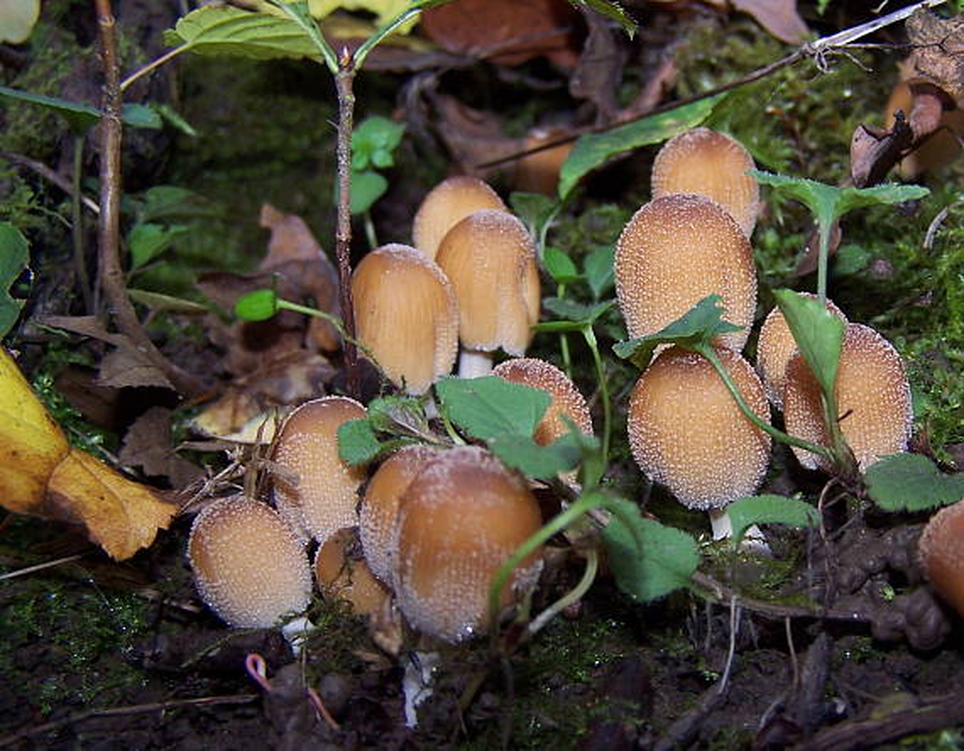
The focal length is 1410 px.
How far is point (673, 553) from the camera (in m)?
0.198
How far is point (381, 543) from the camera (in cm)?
20.1
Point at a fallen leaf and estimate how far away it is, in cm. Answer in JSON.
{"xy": [156, 449], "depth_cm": 25.6}
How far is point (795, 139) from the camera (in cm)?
28.7
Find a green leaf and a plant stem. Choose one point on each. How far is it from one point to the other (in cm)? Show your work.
Green leaf: pixel (838, 197), depth ≈ 22.0 cm
Plant stem: pixel (80, 227), depth ≈ 26.3 cm
Difference across the image ≈ 13.0 cm
Depth difference = 26.3 - 22.0 = 4.3 cm
Straight-line distance = √(difference across the image² + depth difference²) = √(13.0² + 4.3²) = 13.7 cm
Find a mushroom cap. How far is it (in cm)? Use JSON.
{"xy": [462, 542], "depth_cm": 18.8}
